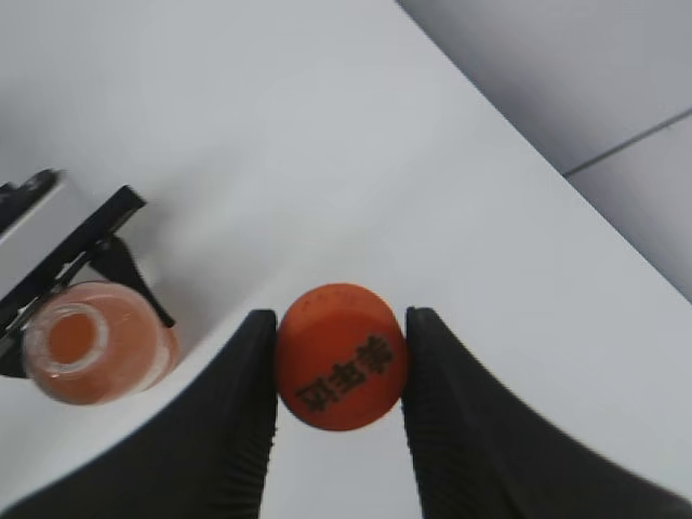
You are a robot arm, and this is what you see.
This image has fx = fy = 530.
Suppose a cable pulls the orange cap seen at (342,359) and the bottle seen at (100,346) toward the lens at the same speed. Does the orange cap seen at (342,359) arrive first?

yes

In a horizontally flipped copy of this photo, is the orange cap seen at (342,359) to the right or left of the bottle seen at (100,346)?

left

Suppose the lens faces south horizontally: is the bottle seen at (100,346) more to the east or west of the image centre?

east

